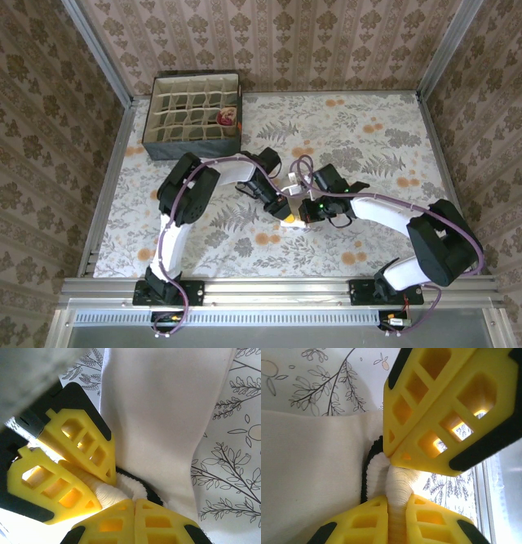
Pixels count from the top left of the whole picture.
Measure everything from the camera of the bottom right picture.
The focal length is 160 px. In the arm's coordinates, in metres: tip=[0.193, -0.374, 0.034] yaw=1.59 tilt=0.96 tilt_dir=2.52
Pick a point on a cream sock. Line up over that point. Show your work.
Cream sock: pixel (310, 470)
Spot straight below the gripper: (375, 502)
Error right in the picture ≈ -0.044 m
Error up in the picture ≈ 0.019 m
Picture right, in the arm's axes = (cos(yaw), sin(yaw)) = (cos(1.59), sin(1.59)) = (-0.019, 1.000)
Picture up, in the arm's axes = (-sin(yaw), cos(yaw)) = (-1.000, -0.019)
Move = error right * picture right + error up * picture up = -0.044 * (-0.019, 1.000) + 0.019 * (-1.000, -0.019) = (-0.018, -0.044) m
Goal = tip + move = (0.193, -0.374) + (-0.018, -0.044) = (0.175, -0.418) m
Distance to move = sqrt((-0.018)^2 + (-0.044)^2) = 0.048 m
Lined up before the move (within 0.02 m)? 0.048 >= 0.02, so no
